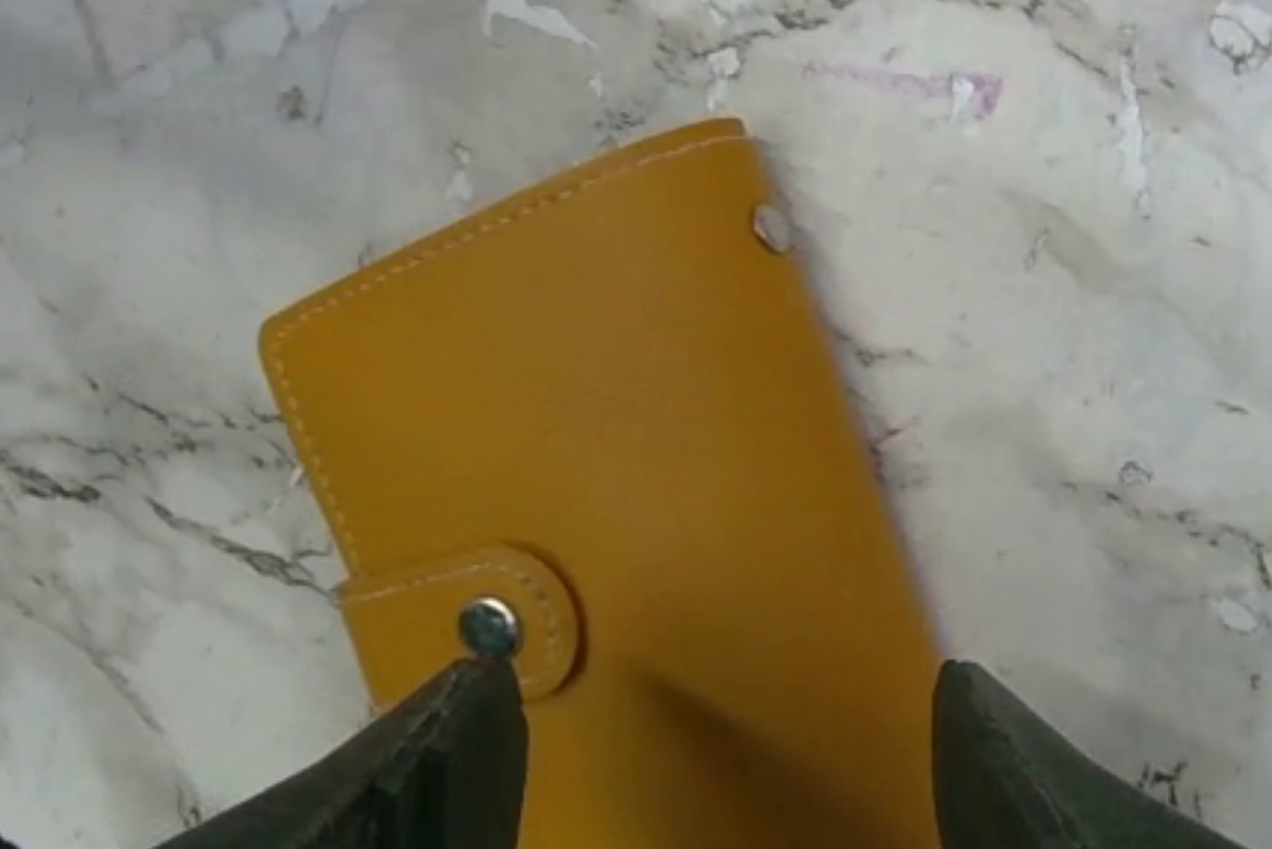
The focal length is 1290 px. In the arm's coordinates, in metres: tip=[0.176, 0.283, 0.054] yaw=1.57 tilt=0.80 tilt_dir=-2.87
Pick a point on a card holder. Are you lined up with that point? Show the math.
Card holder: pixel (554, 391)
Where the gripper would land, going straight down: (777, 647)
Gap right in the image ≈ -0.029 m
Gap up in the image ≈ 0.035 m
Image right, in the arm's axes = (cos(yaw), sin(yaw)) = (cos(1.57), sin(1.57)) = (0.001, 1.000)
Image up, in the arm's axes = (-sin(yaw), cos(yaw)) = (-1.000, 0.001)
Move = gap right × image right + gap up × image up = -0.029 × (0.001, 1.000) + 0.035 × (-1.000, 0.001) = (-0.035, -0.029) m
New position = tip + move = (0.176, 0.283) + (-0.035, -0.029) = (0.141, 0.254) m
Length of the move = √((-0.035)² + (-0.029)²) = 0.045 m
Lined up (within 0.02 m)? 0.045 ≥ 0.02, so no
